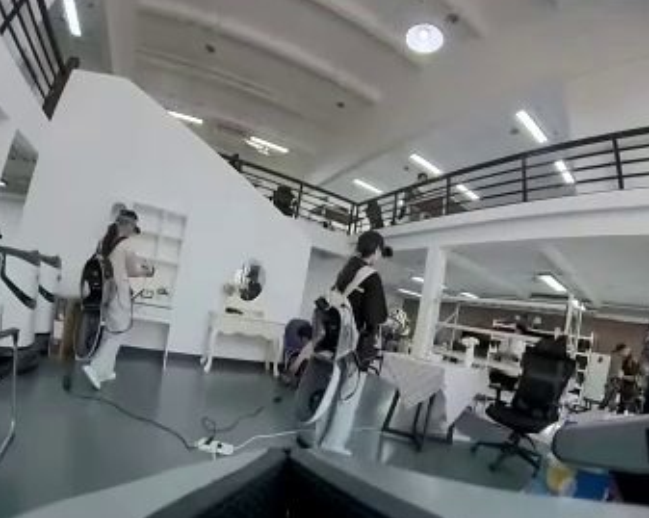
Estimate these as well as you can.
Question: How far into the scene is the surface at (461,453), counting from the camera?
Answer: About 2.10m

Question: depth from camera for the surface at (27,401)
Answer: About 1.21m

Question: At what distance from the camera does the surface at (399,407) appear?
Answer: About 3.15m

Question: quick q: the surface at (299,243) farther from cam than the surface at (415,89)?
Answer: No

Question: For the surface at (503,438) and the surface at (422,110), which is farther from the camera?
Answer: The surface at (422,110)

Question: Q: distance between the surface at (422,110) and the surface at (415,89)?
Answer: About 0.60m

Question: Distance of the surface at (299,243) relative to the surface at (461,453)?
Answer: About 3.45m

